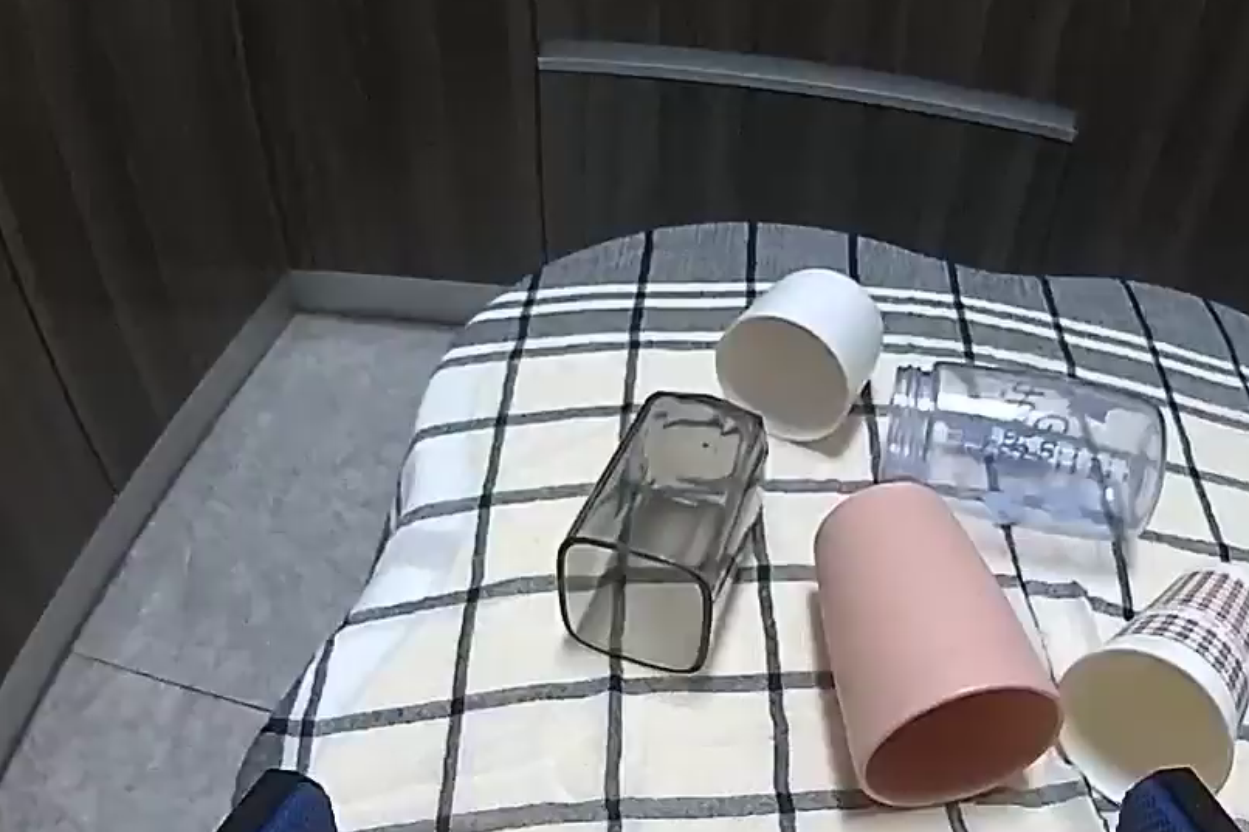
Would shifting the white cup at (x=794, y=361) to the left, in the camera's view, reduce its clearance from the pink cup at (x=983, y=684)?
Answer: no
If this photo were mirrored horizontally, would the pink cup at (x=983, y=684) appear to the right or left of the white cup at (x=794, y=361)?
Answer: left
Assuming they are the same real size, which would fill more of this camera's frame, the white cup at (x=794, y=361) or the pink cup at (x=983, y=684)?
Answer: the pink cup
